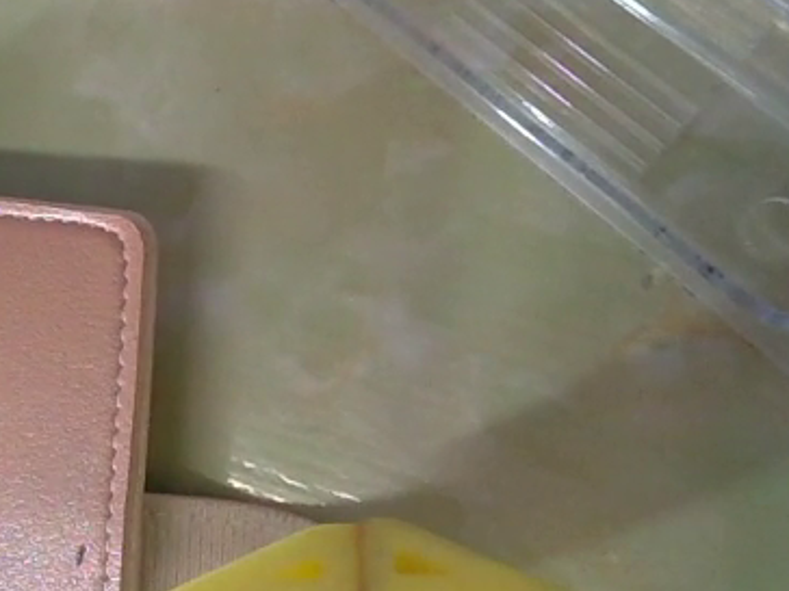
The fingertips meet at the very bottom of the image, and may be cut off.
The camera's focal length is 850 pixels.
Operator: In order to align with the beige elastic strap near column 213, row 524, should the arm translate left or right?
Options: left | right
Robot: left
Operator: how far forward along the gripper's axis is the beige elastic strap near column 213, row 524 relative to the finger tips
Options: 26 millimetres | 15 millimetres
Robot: 26 millimetres
